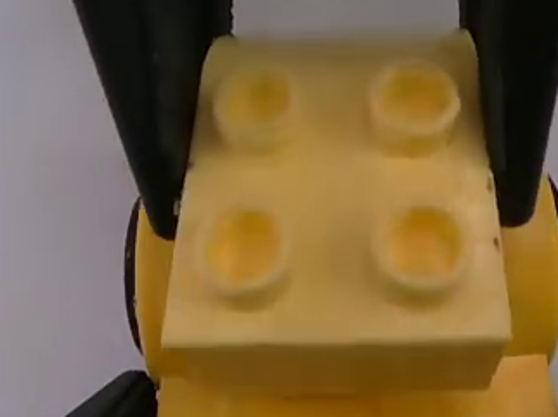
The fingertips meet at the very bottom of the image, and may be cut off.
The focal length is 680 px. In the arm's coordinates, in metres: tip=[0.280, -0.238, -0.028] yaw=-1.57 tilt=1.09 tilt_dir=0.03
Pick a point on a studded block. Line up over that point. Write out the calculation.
Studded block: pixel (335, 258)
Going straight down, the gripper lands at: (371, 405)
Offset right in the image ≈ -0.002 m
Offset up in the image ≈ 0.005 m
Image right, in the arm's axes = (cos(yaw), sin(yaw)) = (cos(-1.57), sin(-1.57)) = (0.001, -1.000)
Image up, in the arm's axes = (-sin(yaw), cos(yaw)) = (1.000, 0.001)
Move = offset right · image right + offset up · image up = -0.002 · (0.001, -1.000) + 0.005 · (1.000, 0.001) = (0.005, 0.002) m
Target = tip + move = (0.280, -0.238) + (0.005, 0.002) = (0.285, -0.236) m
Distance to move = √(0.005² + 0.002²) = 0.005 m
Lined up already (within 0.02 m)? 0.005 < 0.02, so yes
